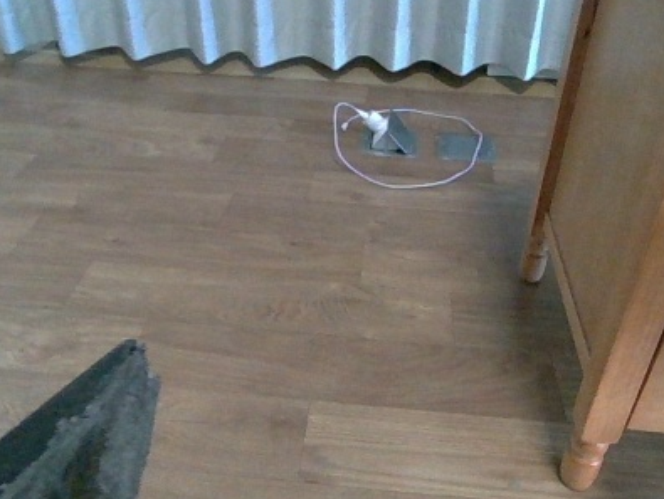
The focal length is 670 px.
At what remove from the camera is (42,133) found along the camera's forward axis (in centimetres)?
142.1

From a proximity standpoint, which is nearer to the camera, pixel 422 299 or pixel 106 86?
pixel 422 299

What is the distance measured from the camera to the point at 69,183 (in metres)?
1.25

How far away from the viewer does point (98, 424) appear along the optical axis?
0.264 feet

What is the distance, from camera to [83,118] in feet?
4.89

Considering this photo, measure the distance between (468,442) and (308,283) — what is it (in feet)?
1.17

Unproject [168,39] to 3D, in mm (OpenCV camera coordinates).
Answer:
(-415, -536, 1705)

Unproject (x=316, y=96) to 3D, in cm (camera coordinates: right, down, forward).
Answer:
(-3.6, -37.0, 161.7)

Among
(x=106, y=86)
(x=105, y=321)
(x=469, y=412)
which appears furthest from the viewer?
(x=106, y=86)

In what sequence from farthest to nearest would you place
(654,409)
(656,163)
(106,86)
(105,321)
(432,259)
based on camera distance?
1. (106,86)
2. (432,259)
3. (105,321)
4. (654,409)
5. (656,163)

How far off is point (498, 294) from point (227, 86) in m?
0.96

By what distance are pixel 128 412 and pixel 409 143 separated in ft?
4.43

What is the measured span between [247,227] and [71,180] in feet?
1.24

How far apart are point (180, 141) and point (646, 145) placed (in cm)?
105.0

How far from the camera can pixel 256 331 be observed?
92.3 centimetres

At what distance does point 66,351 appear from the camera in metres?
0.88

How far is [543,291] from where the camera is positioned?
1.00m

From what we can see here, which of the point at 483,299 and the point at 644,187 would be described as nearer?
the point at 644,187

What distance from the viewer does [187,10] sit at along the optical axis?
164.0 centimetres

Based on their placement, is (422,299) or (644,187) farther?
(422,299)

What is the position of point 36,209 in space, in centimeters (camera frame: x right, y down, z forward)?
(-51.2, -7.0, 116.9)

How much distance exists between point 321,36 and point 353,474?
121.0 centimetres

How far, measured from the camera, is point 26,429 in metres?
0.08
